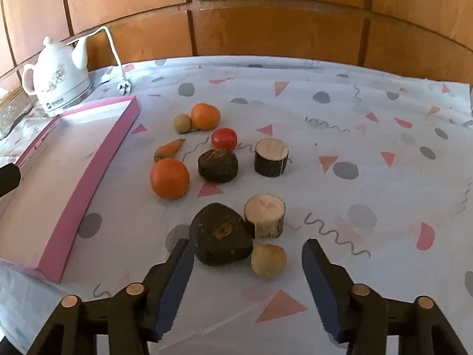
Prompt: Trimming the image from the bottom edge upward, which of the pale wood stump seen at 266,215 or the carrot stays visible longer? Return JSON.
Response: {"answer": "the carrot"}

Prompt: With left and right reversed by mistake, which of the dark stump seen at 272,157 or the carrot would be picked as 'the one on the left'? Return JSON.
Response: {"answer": "the dark stump"}

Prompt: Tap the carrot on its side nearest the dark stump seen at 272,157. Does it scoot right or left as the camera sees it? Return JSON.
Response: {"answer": "left"}

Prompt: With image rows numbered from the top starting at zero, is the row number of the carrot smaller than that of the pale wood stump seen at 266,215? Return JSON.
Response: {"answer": "yes"}

